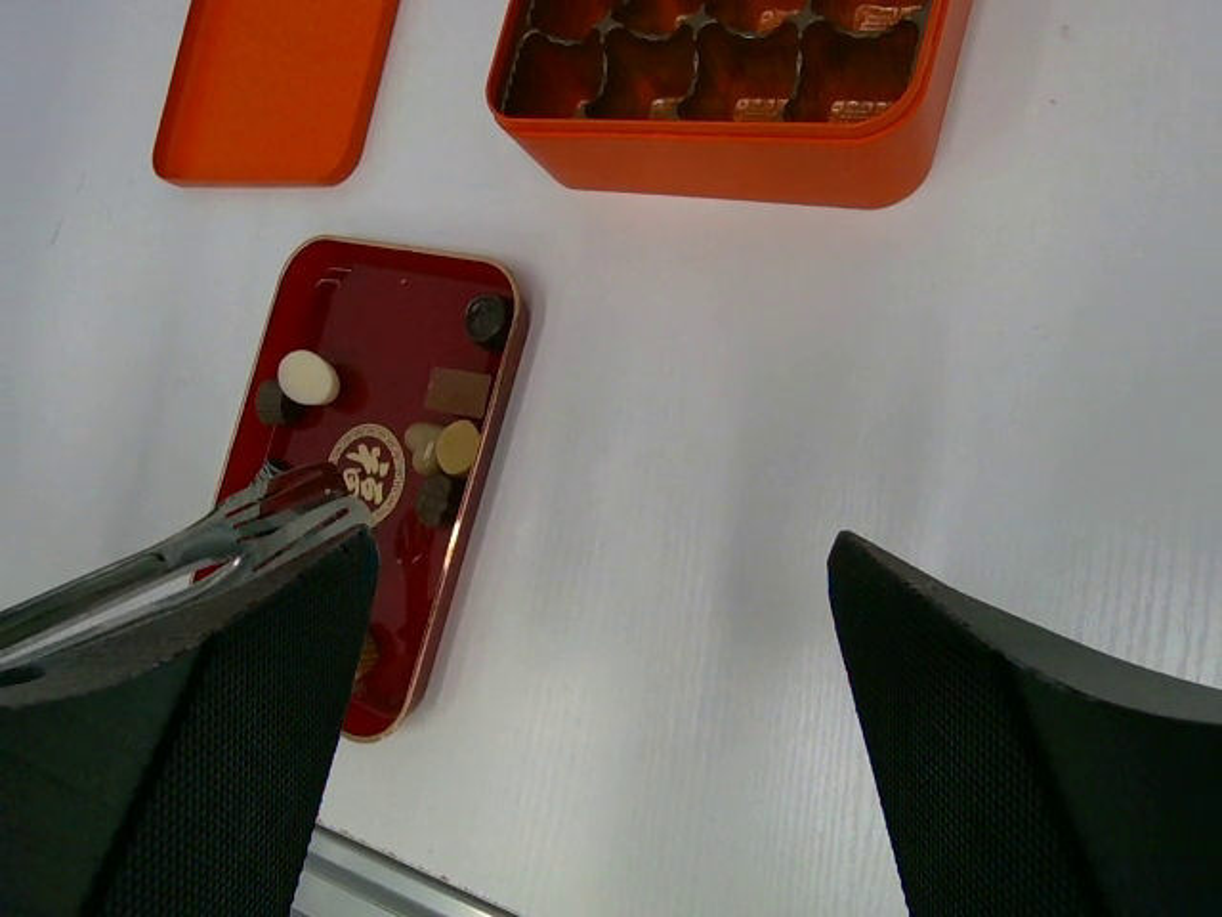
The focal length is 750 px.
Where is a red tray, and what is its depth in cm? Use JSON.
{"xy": [371, 306], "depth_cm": 41.1}
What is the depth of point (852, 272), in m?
0.302
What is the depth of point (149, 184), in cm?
52.0
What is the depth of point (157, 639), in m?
0.090
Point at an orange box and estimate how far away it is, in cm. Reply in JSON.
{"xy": [837, 134], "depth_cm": 25.7}
